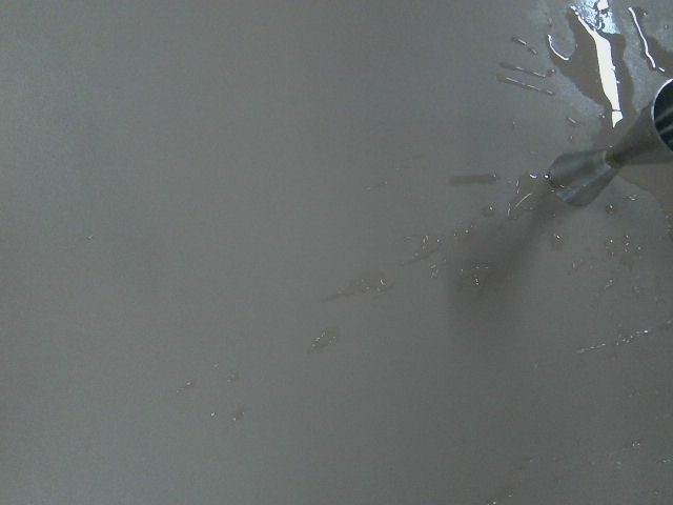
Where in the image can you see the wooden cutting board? not in this picture
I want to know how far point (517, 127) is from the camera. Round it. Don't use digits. thirty-seven centimetres
